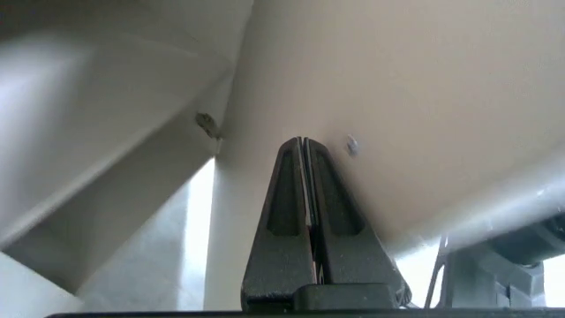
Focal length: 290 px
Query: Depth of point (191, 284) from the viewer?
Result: Roughly 66 cm.
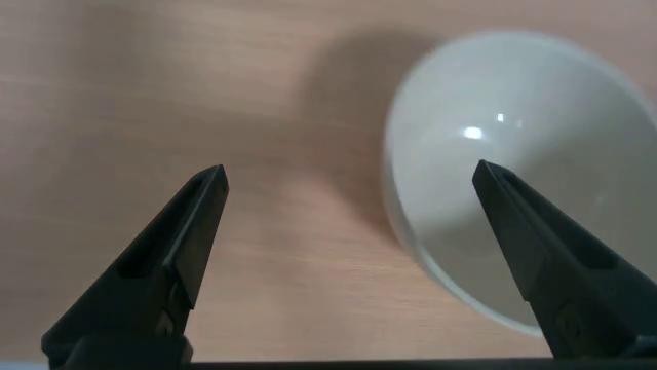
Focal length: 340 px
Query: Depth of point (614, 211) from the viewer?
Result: Roughly 16 cm.
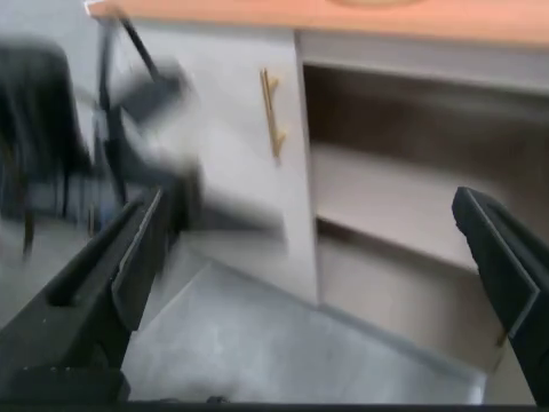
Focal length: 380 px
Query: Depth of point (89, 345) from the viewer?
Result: Roughly 7 cm.
